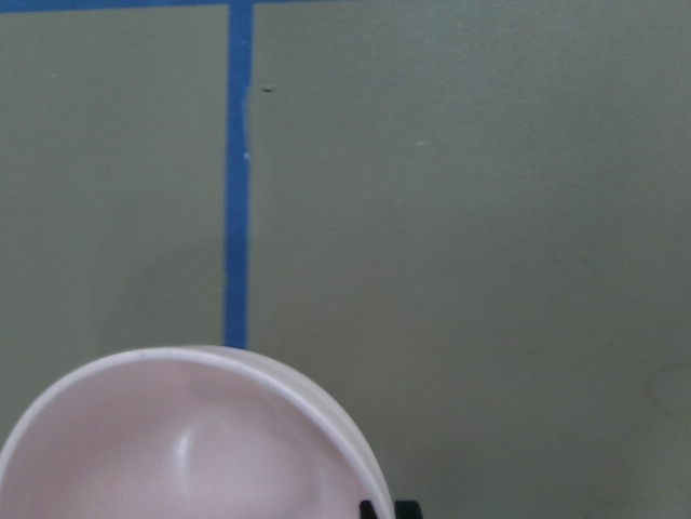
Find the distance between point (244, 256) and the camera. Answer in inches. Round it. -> 8 inches
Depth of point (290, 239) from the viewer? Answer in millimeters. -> 195 millimeters
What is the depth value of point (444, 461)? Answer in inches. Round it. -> 7 inches
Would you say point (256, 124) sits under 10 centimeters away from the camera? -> no
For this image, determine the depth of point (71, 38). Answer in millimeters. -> 205 millimeters
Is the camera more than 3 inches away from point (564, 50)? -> yes
